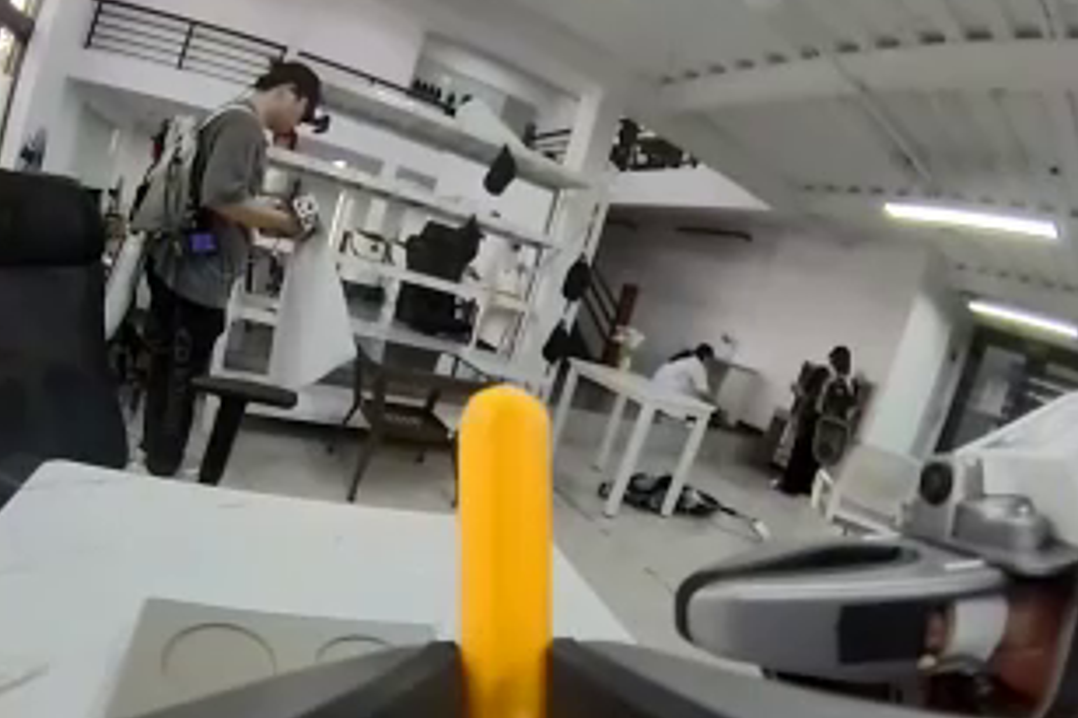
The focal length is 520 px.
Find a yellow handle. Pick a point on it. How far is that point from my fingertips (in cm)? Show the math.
Where the fingertips would meet: at (515, 629), depth ≈ 11.0 cm
Yellow handle: at (505, 429), depth ≈ 11.0 cm
Forward = object depth − fingertip depth = 11.0 − 11.0 = 0.0 cm
Right of the fingertips ≈ -0.2 cm
Down from the fingertips ≈ -4.5 cm
Distance = √(forward² + right² + down²) = √(0.0² + (-0.2)² + (-4.5)²) = 4.5 cm
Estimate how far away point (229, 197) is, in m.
1.477
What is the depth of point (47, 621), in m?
0.335
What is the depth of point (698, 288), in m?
6.007
